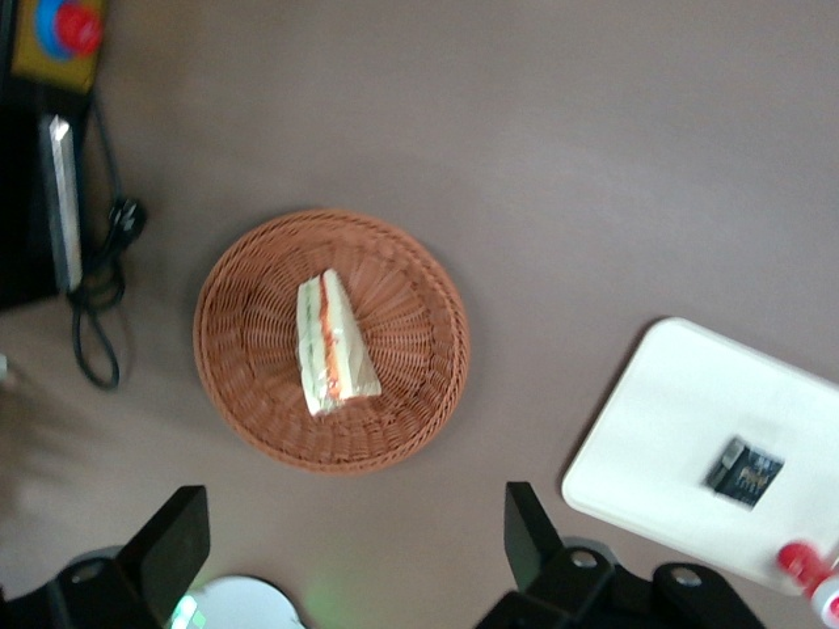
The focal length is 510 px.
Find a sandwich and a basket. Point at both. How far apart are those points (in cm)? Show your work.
Sandwich: at (334, 343), depth ~ 49.4 cm
Basket: at (249, 380), depth ~ 58.2 cm
Difference across the image ~ 12.2 cm
Depth difference = 58.2 - 49.4 = 8.8 cm
Straight-line distance = sqrt(difference across the image**2 + depth difference**2) = sqrt(12.2**2 + 8.8**2) = 15.0 cm
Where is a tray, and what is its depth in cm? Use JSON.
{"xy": [669, 419], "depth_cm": 60.9}
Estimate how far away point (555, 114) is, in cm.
52.4
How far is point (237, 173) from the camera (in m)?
0.55
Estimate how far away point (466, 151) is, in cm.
53.4
